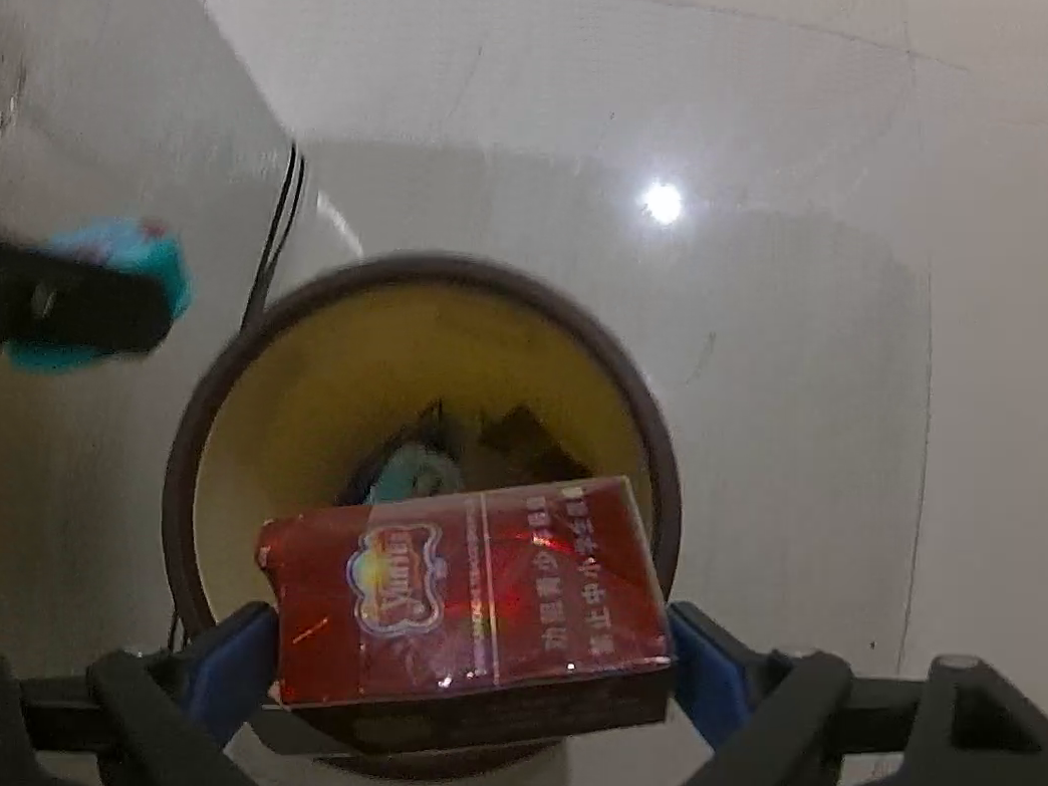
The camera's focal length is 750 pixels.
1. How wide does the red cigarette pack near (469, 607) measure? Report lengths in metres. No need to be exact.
0.05 m.
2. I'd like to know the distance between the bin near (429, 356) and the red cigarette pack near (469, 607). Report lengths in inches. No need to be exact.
14 in.
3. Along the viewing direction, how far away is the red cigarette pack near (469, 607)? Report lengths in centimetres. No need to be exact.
13 cm.
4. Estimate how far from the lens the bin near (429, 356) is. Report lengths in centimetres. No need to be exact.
46 cm.
